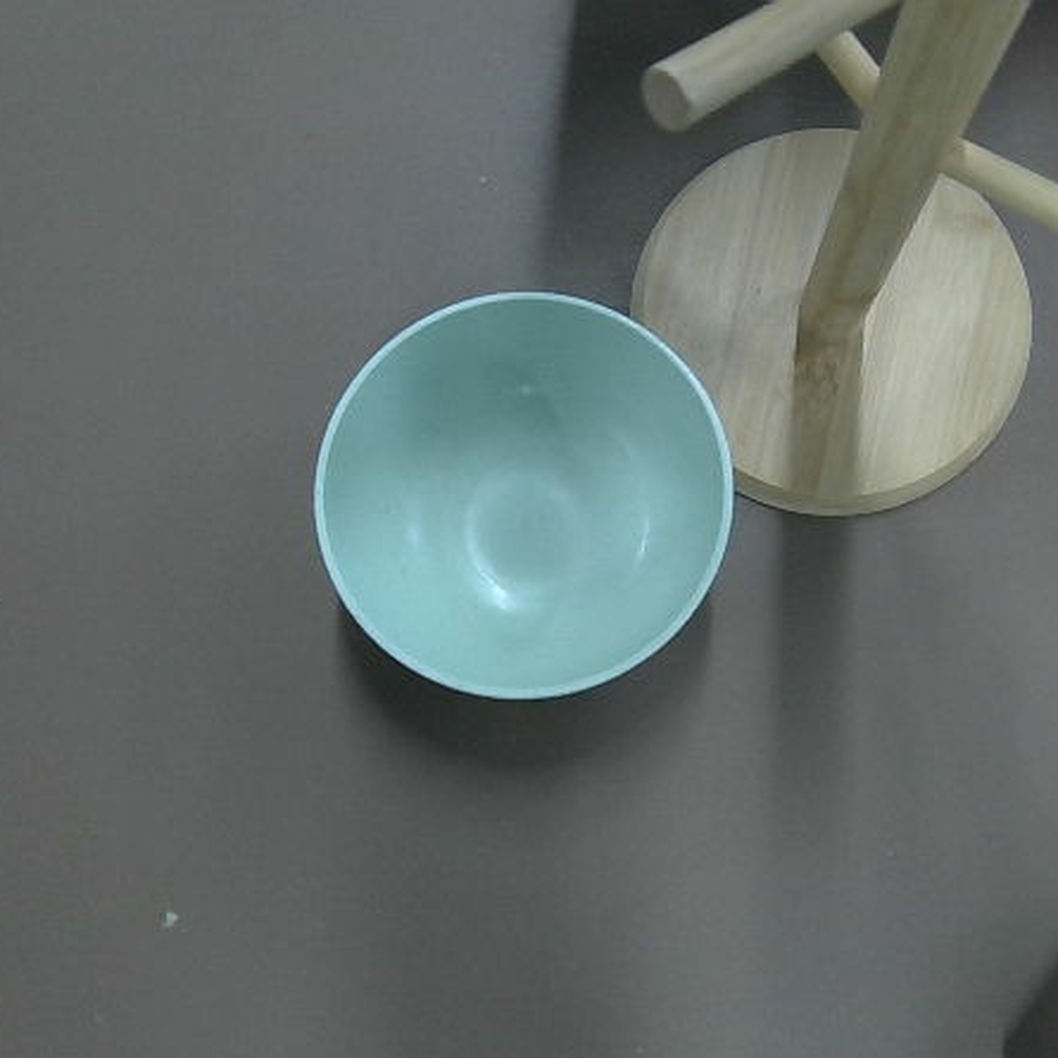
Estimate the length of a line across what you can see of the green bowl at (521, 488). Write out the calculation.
Physical size: about 13.3 cm
Edge pixels: (315, 495), (731, 495)
Apparent size = 731 - 315 = 416 px
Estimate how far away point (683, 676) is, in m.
0.396
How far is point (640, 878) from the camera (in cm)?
38.5
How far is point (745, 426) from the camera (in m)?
0.402
